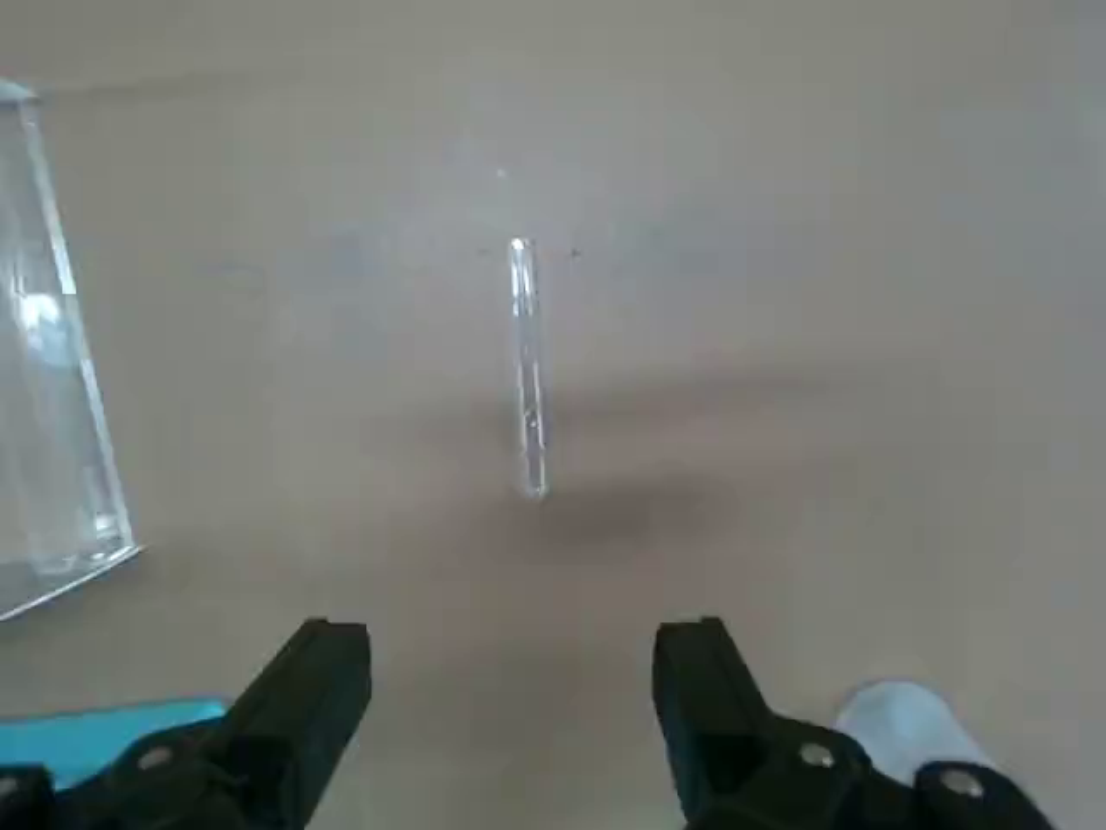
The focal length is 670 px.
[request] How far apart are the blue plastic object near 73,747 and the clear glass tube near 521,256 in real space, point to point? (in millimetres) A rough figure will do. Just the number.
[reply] 473
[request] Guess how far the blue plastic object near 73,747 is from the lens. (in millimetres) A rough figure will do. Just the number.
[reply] 476
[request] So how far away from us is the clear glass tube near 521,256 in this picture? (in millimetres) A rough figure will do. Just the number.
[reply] 446
